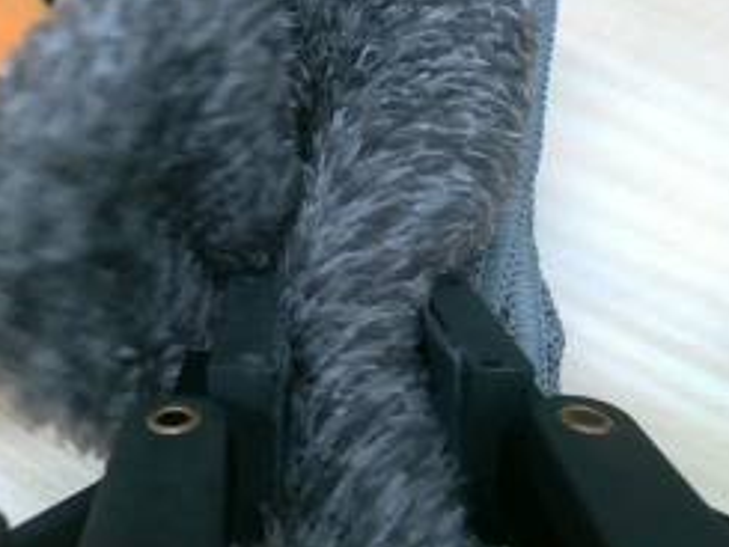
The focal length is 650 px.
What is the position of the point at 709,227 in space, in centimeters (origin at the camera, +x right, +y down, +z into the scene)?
(9.2, -1.2, 18.5)

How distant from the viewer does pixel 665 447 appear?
0.544 ft

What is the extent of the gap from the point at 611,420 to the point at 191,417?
0.046 metres

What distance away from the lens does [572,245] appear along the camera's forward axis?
0.587 ft

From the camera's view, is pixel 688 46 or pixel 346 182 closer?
pixel 346 182

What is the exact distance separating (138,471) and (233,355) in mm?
19

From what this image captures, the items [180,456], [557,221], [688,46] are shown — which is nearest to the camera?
[180,456]

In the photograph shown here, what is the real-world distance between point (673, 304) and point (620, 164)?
41 millimetres

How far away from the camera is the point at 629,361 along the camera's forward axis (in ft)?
0.562

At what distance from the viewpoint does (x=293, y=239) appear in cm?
10.2

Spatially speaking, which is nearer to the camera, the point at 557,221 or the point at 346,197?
the point at 346,197

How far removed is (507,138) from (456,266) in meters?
0.021

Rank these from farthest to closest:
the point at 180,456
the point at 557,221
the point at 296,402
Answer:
the point at 557,221 → the point at 296,402 → the point at 180,456

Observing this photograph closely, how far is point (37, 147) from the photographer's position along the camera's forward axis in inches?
3.35

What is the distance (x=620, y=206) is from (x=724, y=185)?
0.030 meters

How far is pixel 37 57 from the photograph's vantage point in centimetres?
8.5

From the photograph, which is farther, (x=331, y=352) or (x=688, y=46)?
(x=688, y=46)

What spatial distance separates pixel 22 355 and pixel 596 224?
147mm

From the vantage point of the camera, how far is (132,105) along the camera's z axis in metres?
0.092

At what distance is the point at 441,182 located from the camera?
9.5 centimetres

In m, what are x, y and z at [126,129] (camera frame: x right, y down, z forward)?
(-0.035, -0.021, 0.092)

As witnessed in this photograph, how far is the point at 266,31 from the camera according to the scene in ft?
0.344

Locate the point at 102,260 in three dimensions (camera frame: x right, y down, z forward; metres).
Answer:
(-0.039, -0.002, 0.093)
